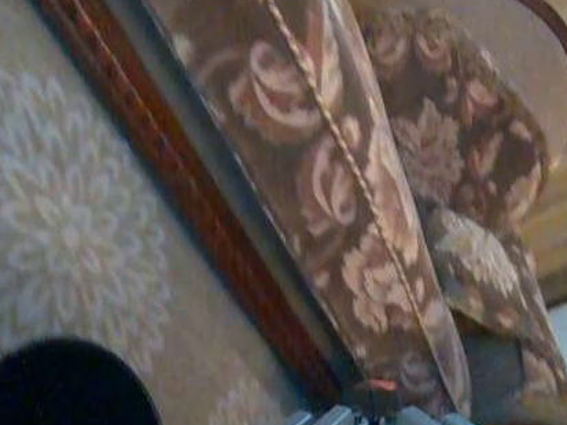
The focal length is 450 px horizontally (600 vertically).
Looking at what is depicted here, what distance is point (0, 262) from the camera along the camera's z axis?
684 mm

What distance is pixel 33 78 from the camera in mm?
817

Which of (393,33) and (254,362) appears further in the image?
(393,33)

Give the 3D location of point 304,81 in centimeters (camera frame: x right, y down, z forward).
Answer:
(3.5, -15.4, 71.6)

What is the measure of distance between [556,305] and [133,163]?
262.8 cm

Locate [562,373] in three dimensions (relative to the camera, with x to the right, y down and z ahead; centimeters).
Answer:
(85.1, 36.8, 123.8)

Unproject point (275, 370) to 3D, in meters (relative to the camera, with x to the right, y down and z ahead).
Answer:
(-0.019, 0.318, 1.192)

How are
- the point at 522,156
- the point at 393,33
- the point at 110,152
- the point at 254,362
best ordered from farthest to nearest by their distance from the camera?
the point at 522,156, the point at 393,33, the point at 254,362, the point at 110,152

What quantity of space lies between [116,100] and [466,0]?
1195 mm

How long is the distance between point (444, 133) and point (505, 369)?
0.579 m

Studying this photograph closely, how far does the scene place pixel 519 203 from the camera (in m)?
1.559

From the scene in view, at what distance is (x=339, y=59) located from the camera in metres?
0.754

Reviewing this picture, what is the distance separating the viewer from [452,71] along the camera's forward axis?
1340mm

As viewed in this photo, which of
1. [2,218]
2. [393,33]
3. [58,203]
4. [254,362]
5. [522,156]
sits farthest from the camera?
[522,156]

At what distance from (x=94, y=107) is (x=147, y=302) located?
293 mm

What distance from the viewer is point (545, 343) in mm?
1288

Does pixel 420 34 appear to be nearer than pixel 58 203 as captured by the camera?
No

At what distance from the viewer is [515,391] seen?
46.55 inches

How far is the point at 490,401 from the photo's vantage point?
1199 millimetres

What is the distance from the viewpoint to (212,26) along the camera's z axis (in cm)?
67.9

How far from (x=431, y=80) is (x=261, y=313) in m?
0.746

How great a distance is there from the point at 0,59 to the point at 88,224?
22.6cm

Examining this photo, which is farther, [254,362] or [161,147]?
[254,362]
